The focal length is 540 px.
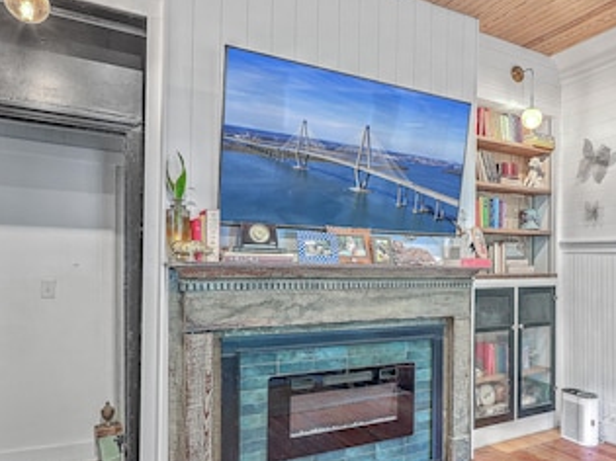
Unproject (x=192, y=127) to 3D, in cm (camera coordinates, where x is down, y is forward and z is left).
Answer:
(-50, 293, 54)

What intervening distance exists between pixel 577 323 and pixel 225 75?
3.01 meters

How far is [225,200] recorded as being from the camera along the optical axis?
296 centimetres

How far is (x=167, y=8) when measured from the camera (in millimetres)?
2911

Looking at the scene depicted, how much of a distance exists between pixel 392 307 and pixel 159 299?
1.28 meters

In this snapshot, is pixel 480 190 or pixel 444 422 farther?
pixel 480 190

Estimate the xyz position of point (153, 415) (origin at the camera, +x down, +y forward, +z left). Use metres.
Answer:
(0.92, 2.78, 0.73)

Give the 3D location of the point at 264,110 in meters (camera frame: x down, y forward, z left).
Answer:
(-0.62, 3.04, 0.19)

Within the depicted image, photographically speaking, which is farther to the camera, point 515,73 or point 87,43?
point 515,73

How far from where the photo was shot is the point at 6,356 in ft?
11.1

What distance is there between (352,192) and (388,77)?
2.57ft

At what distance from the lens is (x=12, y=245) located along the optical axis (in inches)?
136

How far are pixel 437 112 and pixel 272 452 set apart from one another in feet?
7.50

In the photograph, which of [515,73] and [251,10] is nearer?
[251,10]

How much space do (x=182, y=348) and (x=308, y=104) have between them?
1.46m

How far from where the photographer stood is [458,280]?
3359mm

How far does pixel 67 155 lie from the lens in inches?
140

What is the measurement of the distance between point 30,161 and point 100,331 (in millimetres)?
1053

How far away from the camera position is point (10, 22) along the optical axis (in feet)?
9.03

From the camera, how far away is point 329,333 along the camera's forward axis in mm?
3052

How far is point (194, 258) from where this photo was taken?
8.98 feet
